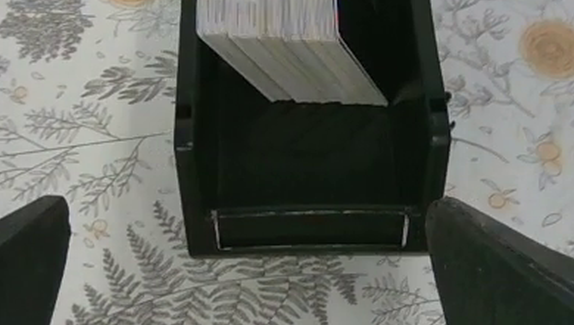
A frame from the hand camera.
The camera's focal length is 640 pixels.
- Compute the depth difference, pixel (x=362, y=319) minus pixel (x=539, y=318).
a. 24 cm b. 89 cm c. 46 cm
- a.
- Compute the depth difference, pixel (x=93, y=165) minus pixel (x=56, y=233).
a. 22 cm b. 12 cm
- a.
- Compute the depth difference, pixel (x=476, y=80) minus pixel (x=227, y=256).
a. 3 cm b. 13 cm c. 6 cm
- c.
